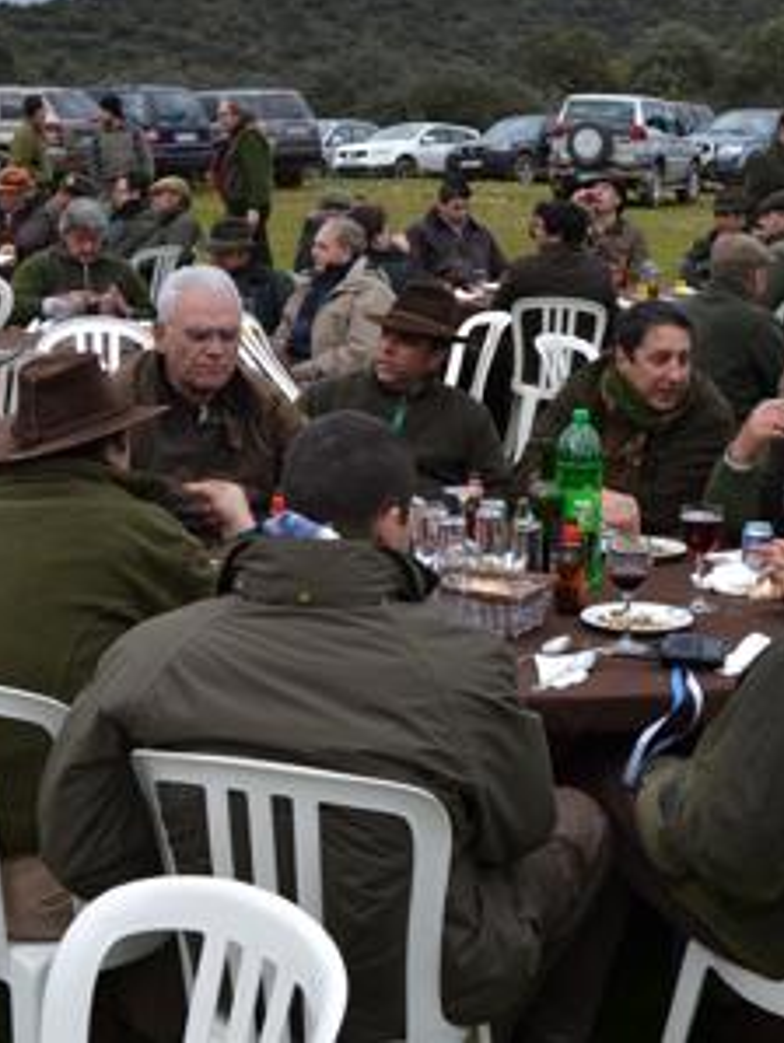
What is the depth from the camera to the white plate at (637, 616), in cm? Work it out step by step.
Edge pixels: (579, 618), (695, 618)
Real size across the view ≈ 24.4 cm
Size in the image = 695 − 579 = 116 px
Focal length ≈ 1820 px
Distance = focal length × real size / size in the image = 1820 × 24.4 / 116 = 382.8 cm
